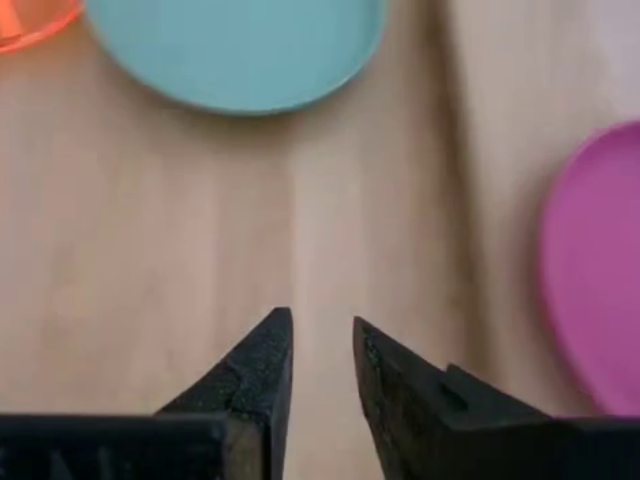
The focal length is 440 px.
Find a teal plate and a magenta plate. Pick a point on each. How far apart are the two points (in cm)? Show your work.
Teal plate: pixel (242, 56), depth ≈ 29.6 cm
Magenta plate: pixel (624, 225), depth ≈ 25.0 cm
Gap across the image ≈ 25.0 cm
Depth gap = 29.6 − 25.0 = 4.6 cm
Distance = √(gap across the image² + depth gap²) = √(25.0² + 4.6²) = 25.4 cm
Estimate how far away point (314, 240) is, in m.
0.27
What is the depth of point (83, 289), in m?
0.24
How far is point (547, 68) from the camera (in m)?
0.28
